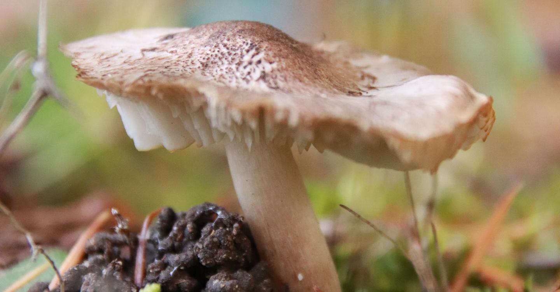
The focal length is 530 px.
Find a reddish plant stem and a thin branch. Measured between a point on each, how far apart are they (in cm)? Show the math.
Reddish plant stem: at (142, 249), depth: about 7.5 cm
Thin branch: at (375, 229), depth: about 7.7 cm
Difference across the image: about 3.3 cm
Depth difference = 7.7 - 7.5 = 0.2 cm
Distance = sqrt(difference across the image^2 + depth difference^2) = sqrt(3.3^2 + 0.2^2) = 3.3 cm
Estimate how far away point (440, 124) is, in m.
0.056
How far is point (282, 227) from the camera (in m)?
0.073
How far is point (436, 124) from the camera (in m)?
0.056
